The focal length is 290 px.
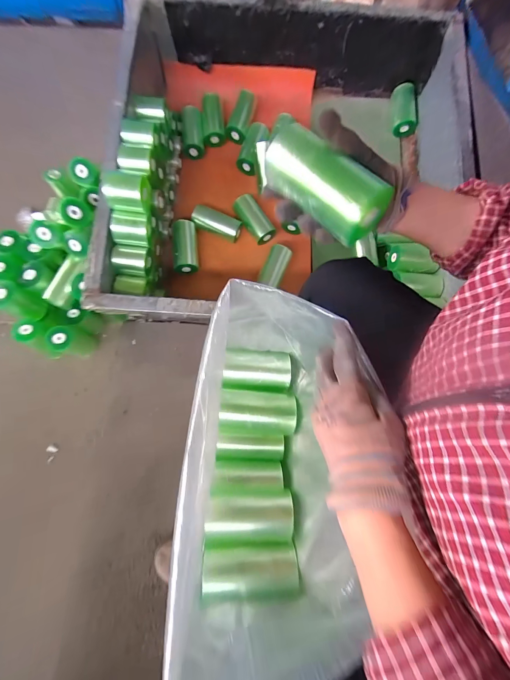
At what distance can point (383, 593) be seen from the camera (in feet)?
0.622

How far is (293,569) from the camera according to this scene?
378mm

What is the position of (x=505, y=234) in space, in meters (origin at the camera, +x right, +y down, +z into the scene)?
(0.261, -0.110, 0.303)

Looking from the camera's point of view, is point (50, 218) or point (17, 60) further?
point (17, 60)

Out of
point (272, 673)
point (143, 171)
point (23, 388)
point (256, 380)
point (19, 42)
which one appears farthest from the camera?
point (19, 42)

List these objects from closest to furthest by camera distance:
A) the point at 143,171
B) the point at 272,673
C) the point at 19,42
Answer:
the point at 272,673 → the point at 143,171 → the point at 19,42

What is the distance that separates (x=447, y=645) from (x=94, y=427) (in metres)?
0.695

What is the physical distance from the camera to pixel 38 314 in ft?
2.095

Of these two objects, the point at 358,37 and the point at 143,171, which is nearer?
the point at 143,171

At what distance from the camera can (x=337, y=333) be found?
0.921 ft

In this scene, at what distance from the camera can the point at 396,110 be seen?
83.3 centimetres

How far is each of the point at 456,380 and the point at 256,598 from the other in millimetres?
361

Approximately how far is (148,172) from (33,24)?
108.1cm

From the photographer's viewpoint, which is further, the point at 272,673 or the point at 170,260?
the point at 170,260

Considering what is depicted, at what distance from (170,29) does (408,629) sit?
114.1cm

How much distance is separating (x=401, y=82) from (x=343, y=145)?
858mm

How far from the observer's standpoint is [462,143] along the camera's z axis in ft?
2.162

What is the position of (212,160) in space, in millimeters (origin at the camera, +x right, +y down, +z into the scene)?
(-120, -508, 823)

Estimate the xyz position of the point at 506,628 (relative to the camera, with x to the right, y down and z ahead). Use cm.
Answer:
(12.7, 14.5, 14.6)

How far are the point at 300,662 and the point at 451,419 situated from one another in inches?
8.64

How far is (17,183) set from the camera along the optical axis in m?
0.926

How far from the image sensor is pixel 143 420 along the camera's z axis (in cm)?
67.6

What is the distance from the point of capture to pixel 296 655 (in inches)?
9.04
